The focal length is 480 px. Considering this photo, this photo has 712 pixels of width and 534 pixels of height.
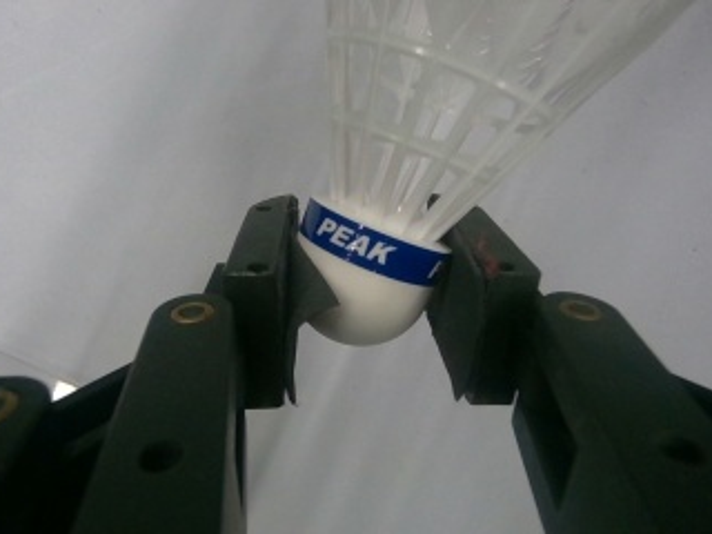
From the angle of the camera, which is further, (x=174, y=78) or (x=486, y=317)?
(x=174, y=78)

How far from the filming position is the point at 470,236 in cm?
9.6

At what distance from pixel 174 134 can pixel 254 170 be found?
0.03 meters

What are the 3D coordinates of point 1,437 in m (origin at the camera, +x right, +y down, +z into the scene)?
(-0.040, 0.019, 0.052)

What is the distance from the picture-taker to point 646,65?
0.17 metres

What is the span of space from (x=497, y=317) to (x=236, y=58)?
127 mm

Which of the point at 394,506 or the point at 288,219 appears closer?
the point at 288,219

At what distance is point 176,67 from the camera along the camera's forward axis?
0.522ft

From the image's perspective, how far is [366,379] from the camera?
0.502 ft

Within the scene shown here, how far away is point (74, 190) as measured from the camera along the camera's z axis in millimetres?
154

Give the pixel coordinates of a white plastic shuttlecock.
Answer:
(388, 256)

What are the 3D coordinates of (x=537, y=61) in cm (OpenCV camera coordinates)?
(2.9, -3.3, 7.7)

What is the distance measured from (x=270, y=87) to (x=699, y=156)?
0.14 m

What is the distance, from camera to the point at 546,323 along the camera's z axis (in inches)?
2.99

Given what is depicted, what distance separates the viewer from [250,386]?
0.282 feet

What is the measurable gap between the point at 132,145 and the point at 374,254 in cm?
10.6

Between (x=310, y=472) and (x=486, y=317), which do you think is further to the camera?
(x=310, y=472)

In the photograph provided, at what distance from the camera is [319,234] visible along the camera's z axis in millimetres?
97
